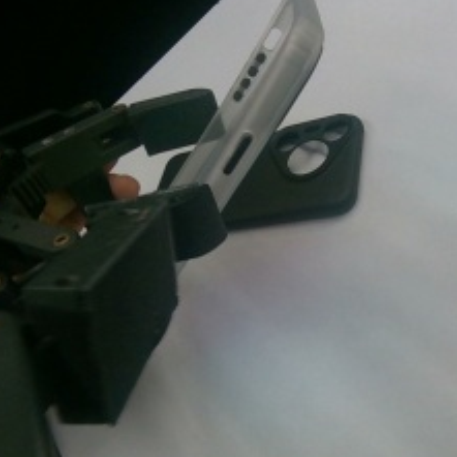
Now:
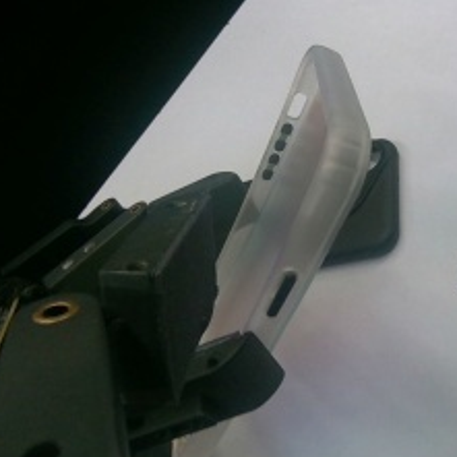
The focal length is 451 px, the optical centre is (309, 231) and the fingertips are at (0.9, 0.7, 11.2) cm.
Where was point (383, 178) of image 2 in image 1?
[347, 149]
